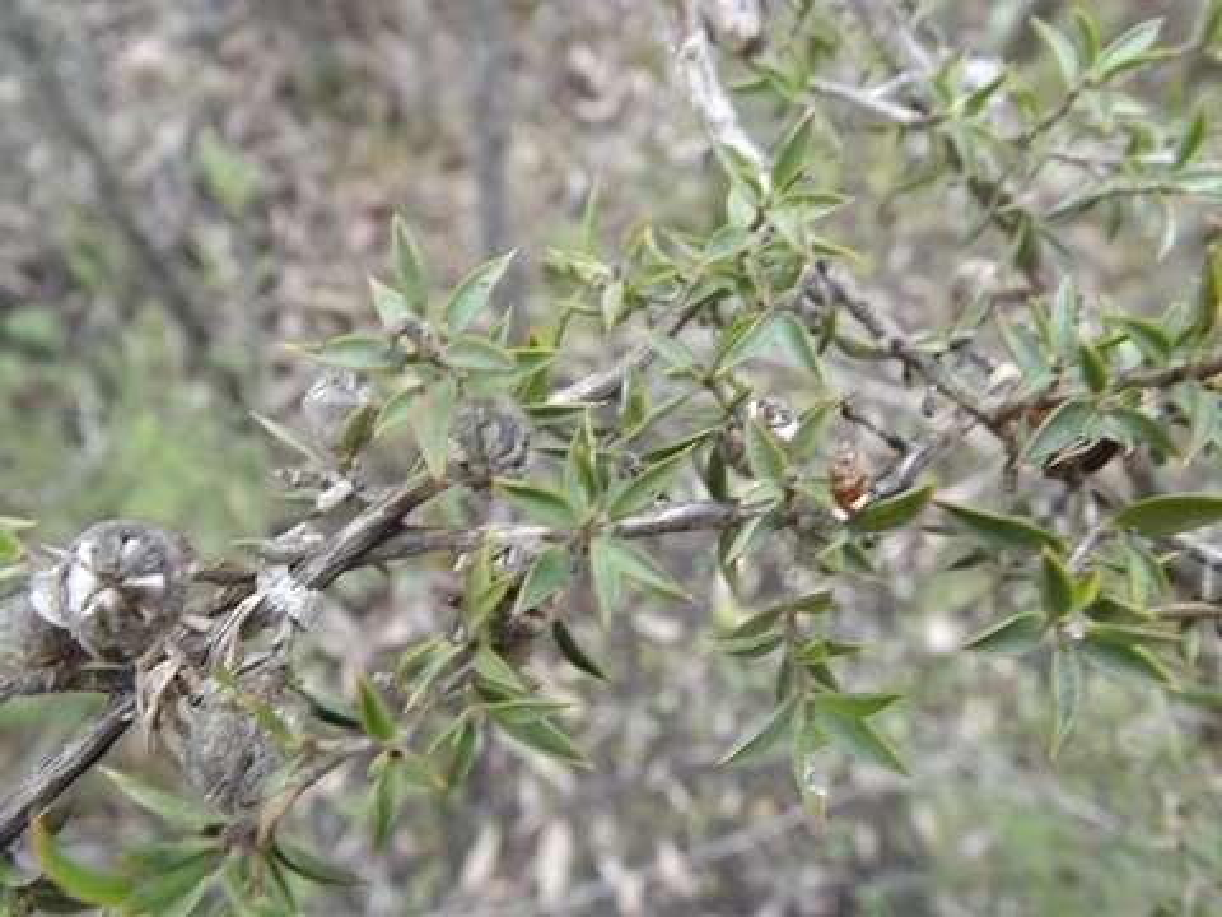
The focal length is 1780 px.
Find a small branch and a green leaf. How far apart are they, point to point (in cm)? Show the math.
Small branch: at (528, 536), depth: about 10.8 cm
Green leaf: at (1001, 528), depth: about 10.2 cm
Offset across the image: about 2.7 cm
Depth offset = 10.8 - 10.2 = 0.6 cm
Straight-line distance = sqrt(offset across the image^2 + depth offset^2) = sqrt(2.7^2 + 0.6^2) = 2.8 cm
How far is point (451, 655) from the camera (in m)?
0.107
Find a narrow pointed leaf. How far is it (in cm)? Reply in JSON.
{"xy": [762, 734], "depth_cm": 10.7}
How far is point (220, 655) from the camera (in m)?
0.102
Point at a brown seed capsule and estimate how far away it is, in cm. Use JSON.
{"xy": [115, 589], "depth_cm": 9.8}
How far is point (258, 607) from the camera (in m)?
0.104
